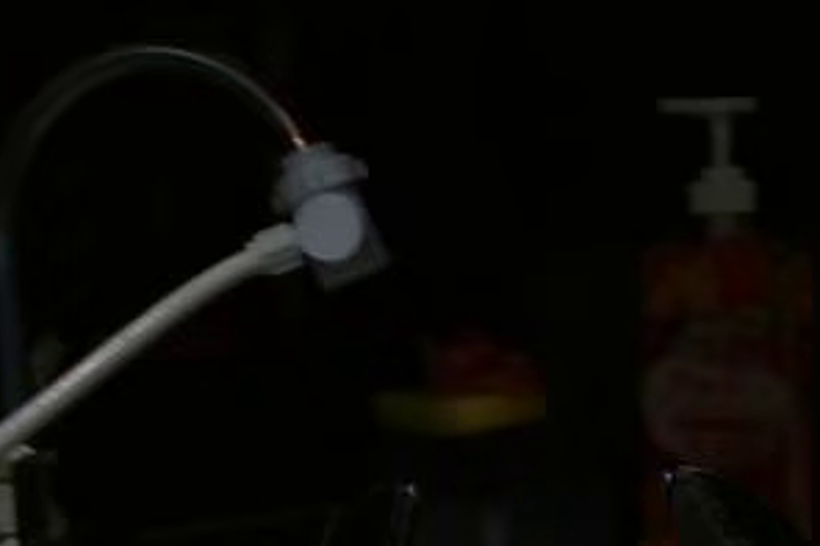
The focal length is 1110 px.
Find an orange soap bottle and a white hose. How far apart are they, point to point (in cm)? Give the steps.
Orange soap bottle: at (724, 292), depth ≈ 58.1 cm
White hose: at (270, 253), depth ≈ 46.2 cm
Offset in the image plane ≈ 22.0 cm
Depth offset = 58.1 - 46.2 = 11.9 cm
Straight-line distance = sqrt(offset in the image plane^2 + depth offset^2) = sqrt(22.0^2 + 11.9^2) = 25.0 cm
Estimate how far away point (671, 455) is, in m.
0.60
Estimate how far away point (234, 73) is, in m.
0.48
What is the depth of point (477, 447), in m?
0.61
